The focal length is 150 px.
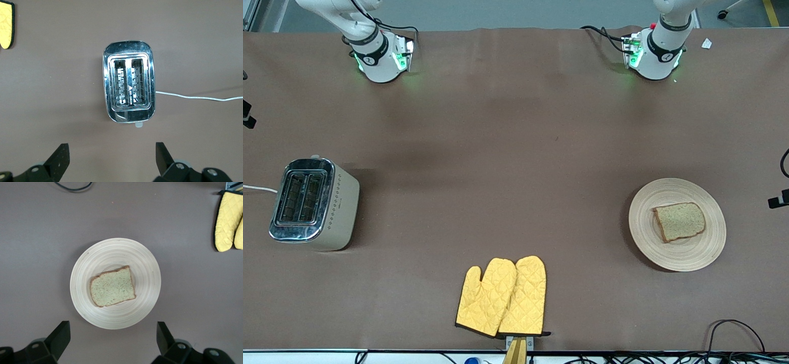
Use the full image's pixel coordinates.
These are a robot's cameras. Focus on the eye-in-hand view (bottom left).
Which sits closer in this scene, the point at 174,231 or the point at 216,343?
the point at 174,231

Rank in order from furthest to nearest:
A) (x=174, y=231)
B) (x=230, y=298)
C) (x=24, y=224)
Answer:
1. (x=230, y=298)
2. (x=174, y=231)
3. (x=24, y=224)

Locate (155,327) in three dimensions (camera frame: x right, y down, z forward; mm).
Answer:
(132, 214, 589)

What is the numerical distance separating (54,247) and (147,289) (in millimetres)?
336

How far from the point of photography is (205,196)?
561 millimetres

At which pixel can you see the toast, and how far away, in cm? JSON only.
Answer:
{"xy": [112, 286], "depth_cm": 48.4}

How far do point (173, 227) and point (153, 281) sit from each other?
8.60 inches

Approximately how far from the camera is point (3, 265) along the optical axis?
0.412m

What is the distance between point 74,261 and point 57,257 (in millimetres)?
50

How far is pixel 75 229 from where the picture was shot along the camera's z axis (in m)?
0.452

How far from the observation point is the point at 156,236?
1.745ft

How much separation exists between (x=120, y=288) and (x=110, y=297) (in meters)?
0.046

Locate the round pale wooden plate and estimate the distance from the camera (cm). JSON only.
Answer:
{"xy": [146, 261], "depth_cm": 50.5}

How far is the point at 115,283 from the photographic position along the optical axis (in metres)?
0.485

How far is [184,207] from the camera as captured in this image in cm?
54.3

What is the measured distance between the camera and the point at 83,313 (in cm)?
46.1

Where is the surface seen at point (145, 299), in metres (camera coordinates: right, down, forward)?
(0.082, 0.090, 0.530)

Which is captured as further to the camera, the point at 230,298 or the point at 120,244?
the point at 230,298

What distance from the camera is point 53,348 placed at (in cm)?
11.6
